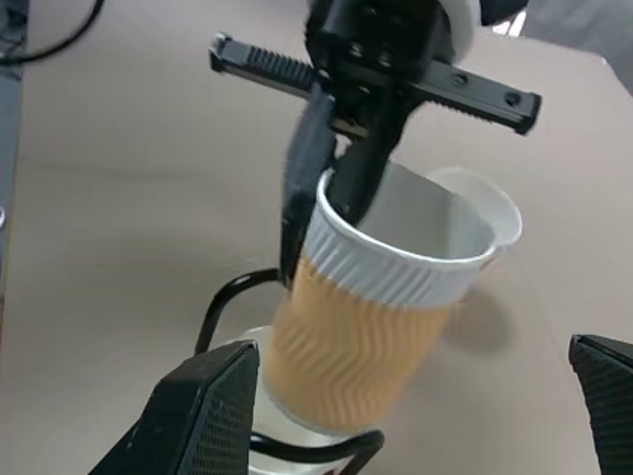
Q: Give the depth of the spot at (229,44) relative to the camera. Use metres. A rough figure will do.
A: Depth: 0.22 m.
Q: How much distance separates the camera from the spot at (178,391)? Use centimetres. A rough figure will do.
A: Around 8 cm.
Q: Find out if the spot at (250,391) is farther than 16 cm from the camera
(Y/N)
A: N
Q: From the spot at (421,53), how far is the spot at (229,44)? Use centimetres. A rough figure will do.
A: About 7 cm, straight-line.
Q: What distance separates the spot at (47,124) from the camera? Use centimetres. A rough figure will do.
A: 45 cm from the camera.
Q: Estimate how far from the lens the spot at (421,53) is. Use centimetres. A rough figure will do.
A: Approximately 20 cm.
